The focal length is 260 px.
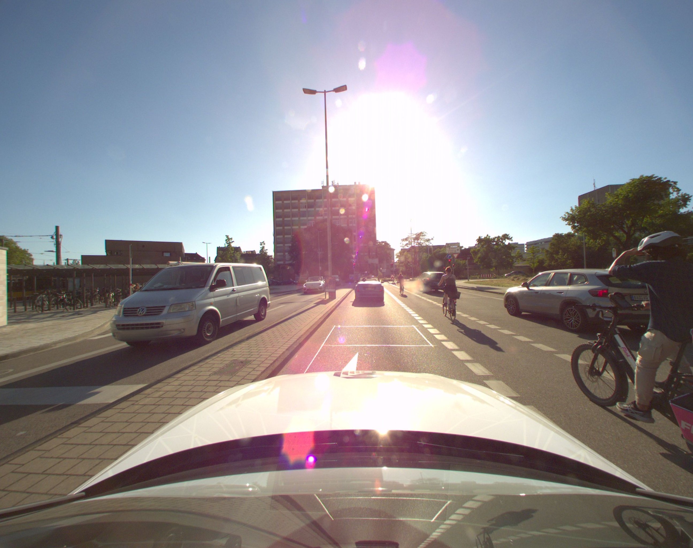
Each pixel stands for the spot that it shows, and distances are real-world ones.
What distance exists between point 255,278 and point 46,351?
4.94m

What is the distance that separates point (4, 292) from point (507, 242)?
83.1 m

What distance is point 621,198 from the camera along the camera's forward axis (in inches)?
1127

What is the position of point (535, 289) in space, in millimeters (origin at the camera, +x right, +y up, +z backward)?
(5789, -522, -8129)

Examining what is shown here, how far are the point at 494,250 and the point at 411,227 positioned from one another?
3042cm

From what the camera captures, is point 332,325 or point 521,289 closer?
point 332,325

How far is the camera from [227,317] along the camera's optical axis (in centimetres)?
680

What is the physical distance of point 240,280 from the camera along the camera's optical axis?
7.67 meters

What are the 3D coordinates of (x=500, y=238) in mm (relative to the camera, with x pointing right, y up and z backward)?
(41621, 9472, -72475)

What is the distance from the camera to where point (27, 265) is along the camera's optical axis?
13.3 m

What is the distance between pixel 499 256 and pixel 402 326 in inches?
2546

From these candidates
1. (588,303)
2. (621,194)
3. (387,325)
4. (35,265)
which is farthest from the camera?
(621,194)

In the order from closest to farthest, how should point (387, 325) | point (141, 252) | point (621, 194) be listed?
point (387, 325)
point (621, 194)
point (141, 252)

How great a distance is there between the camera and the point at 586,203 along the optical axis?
31634mm

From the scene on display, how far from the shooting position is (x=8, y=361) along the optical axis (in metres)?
5.21

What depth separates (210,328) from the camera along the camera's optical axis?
610cm

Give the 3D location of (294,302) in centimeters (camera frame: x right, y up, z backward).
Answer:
(-313, -165, -1430)

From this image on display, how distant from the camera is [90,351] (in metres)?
5.75

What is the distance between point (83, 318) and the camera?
11.0m

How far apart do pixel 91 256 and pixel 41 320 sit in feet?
76.6

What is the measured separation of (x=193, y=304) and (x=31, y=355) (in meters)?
3.62

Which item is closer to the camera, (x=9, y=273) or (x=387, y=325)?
(x=387, y=325)

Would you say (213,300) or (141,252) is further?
(141,252)
